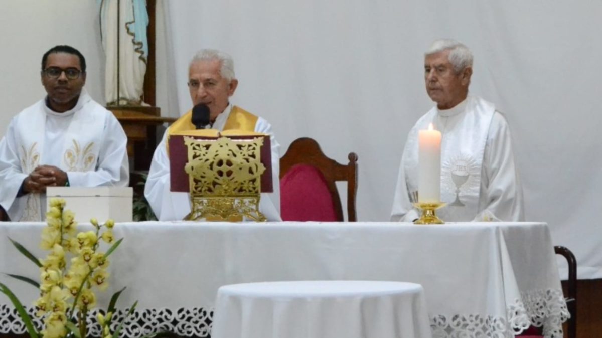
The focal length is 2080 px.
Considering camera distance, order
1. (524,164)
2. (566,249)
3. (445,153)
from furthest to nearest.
(524,164) → (445,153) → (566,249)

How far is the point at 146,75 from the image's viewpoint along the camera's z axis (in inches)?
490

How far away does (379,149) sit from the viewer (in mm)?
11907

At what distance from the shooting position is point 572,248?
36.3 feet

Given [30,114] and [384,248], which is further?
[30,114]

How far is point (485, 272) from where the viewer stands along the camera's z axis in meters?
5.44

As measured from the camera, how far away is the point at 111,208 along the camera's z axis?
621 cm

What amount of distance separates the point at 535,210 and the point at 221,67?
10.6 feet

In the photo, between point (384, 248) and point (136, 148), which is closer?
point (384, 248)

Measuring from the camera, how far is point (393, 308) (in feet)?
16.1

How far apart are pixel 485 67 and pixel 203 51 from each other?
3.17 m

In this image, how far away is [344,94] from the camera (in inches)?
474

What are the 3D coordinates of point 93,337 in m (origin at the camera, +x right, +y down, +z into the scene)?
(-0.59, 0.48, 5.96)

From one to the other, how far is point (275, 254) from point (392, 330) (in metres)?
0.87

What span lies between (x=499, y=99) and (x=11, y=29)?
298 cm

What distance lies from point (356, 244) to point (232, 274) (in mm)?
366

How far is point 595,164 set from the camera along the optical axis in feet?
36.3

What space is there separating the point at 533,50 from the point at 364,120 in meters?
1.17

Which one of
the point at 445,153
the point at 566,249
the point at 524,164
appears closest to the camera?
the point at 566,249

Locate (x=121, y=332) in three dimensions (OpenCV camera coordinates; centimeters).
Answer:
(-52, 47, 598)

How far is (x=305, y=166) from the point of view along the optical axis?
9.34 meters

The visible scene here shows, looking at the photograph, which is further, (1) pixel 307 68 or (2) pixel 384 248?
(1) pixel 307 68

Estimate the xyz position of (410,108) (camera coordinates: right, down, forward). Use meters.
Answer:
(0.62, -0.34, 11.80)
